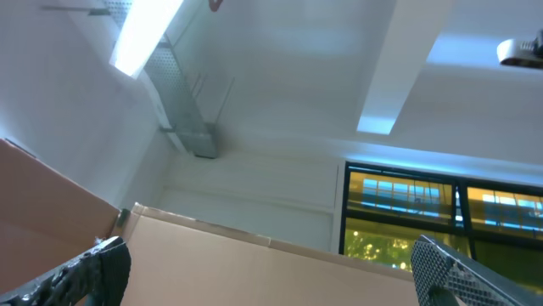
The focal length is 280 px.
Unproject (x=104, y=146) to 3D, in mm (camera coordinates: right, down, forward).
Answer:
(-1343, -56, 2190)

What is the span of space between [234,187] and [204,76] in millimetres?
1023

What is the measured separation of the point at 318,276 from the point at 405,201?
1.783 metres

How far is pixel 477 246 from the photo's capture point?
7.035ft

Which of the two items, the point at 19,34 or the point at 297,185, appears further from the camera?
the point at 297,185

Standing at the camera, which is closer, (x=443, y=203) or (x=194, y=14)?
(x=194, y=14)

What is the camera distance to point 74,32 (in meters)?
1.866

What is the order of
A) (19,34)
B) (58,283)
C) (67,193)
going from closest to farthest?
(58,283)
(67,193)
(19,34)

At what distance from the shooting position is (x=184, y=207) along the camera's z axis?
97.70 inches

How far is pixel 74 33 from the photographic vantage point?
73.48 inches

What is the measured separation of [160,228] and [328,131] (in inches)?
67.40

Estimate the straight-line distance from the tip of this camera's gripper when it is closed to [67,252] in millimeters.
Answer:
870

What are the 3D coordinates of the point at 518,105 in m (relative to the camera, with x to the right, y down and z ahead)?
(1.777, -0.344, 1.964)

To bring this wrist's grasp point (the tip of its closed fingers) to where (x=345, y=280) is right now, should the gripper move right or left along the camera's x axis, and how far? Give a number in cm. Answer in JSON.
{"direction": "right", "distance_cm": 23.6}

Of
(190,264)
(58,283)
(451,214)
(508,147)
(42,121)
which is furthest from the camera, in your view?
(451,214)

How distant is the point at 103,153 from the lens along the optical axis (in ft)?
7.184

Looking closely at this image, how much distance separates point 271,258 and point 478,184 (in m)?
2.284

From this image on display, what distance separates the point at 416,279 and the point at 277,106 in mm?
2473

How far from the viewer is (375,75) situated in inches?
62.41

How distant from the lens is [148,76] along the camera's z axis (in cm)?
206.6

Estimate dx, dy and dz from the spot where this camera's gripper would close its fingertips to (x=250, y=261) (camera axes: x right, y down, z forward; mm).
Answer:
(-71, 322, 814)

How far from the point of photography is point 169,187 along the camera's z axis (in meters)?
2.589

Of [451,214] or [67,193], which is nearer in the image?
[67,193]

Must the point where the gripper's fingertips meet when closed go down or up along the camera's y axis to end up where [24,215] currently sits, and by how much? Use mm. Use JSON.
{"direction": "down", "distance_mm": 102}

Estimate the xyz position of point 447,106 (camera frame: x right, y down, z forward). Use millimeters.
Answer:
(1348, -361, 2102)

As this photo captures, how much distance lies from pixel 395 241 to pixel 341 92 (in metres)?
1.291

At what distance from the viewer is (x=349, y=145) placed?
2.360 meters
